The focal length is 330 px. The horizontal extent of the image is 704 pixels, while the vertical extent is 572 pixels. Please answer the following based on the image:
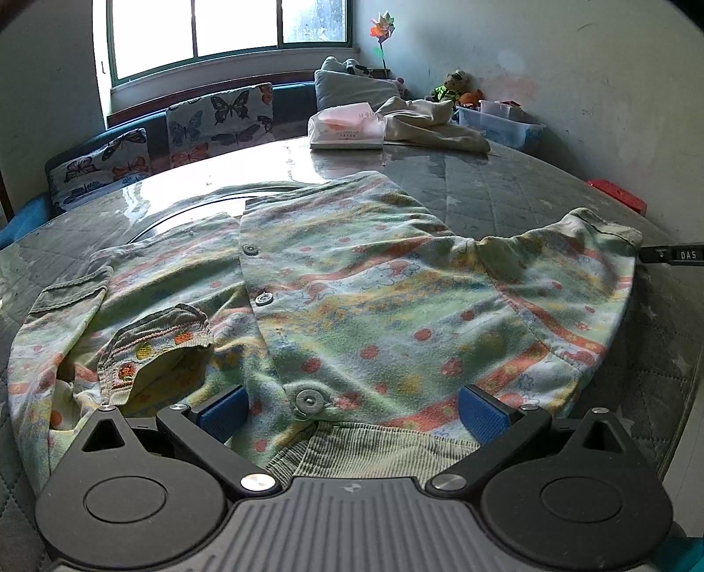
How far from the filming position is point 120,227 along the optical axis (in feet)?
1.044

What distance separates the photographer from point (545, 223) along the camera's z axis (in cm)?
30.9

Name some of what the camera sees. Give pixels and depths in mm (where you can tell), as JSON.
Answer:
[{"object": "clear storage box", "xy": [502, 123]}, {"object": "beige garment", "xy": [431, 119], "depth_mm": 534}, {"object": "tissue pack", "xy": [348, 126], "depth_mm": 470}, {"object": "glass-topped table", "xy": [528, 185]}]

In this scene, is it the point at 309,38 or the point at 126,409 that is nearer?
the point at 126,409

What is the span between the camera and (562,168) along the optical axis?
136.4 cm

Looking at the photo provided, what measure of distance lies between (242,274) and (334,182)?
0.177 metres

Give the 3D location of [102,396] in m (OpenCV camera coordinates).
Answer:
(-0.145, 0.050, 0.141)

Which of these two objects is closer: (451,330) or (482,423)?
(482,423)

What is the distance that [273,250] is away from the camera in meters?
0.264

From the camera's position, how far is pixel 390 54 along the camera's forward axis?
1986 mm

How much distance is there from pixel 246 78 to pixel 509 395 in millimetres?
2446

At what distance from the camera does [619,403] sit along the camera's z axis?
0.145 m

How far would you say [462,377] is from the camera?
0.162m

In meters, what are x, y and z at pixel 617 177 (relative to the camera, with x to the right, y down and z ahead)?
(1.272, -0.639, 1.104)

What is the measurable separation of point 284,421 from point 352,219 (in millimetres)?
212

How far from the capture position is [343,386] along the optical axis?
0.502 feet

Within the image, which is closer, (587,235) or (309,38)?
(587,235)

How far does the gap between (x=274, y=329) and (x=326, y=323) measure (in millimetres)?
31
